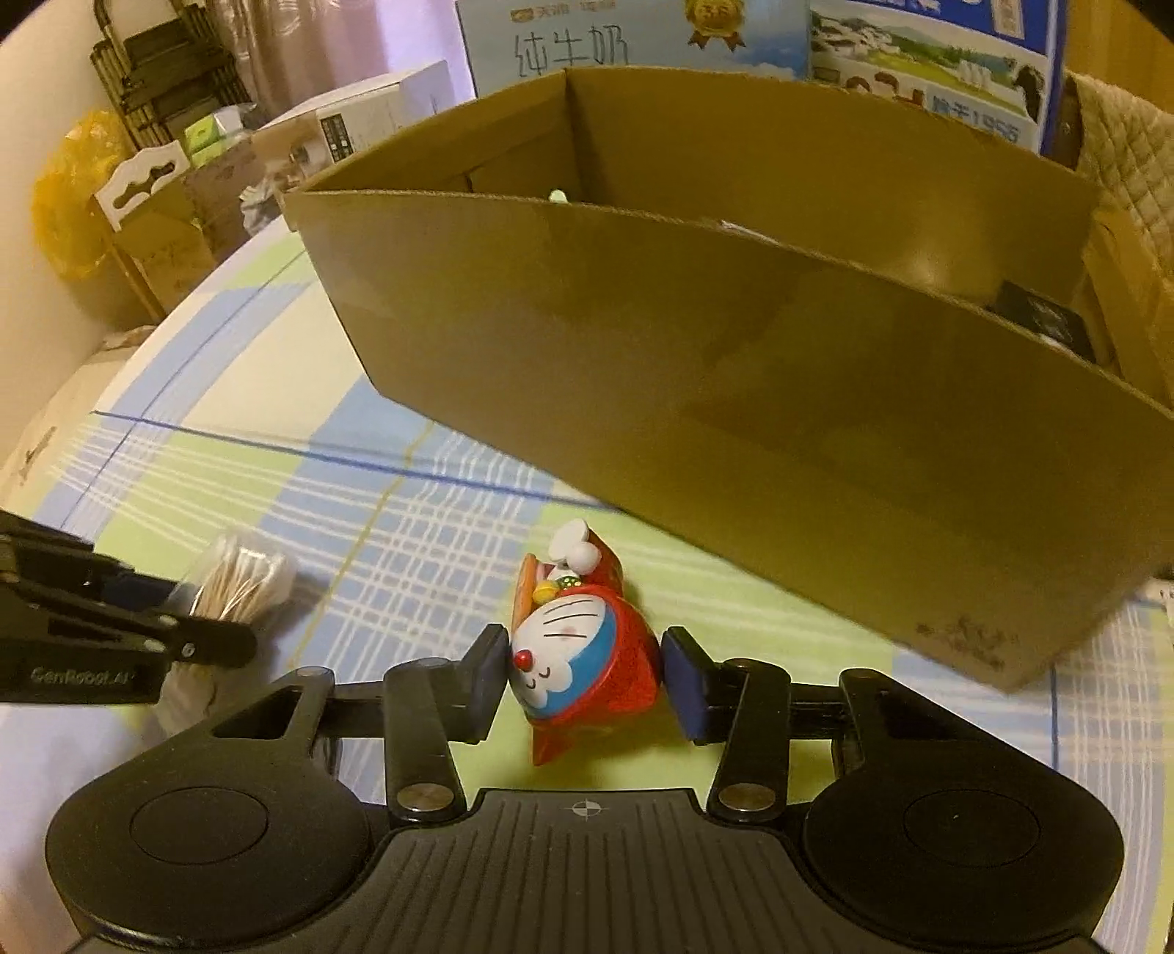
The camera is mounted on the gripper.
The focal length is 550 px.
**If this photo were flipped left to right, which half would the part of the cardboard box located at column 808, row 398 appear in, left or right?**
left

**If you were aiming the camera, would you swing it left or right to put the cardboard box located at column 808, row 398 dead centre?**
right

